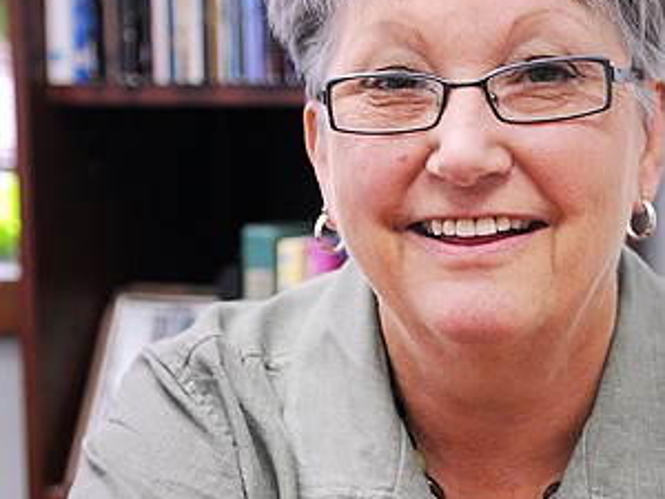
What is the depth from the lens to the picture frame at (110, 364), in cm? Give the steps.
Edge pixels: (214, 293), (62, 483)
True span across the view ≈ 38.6 cm
Span in the image = √((214 - 62)² + (483 - 293)²) = 243 px
Focal length ≈ 1610 px
Depth = focal length · true span / span in the image = 1610 · 38.6 / 243 = 255.7 cm
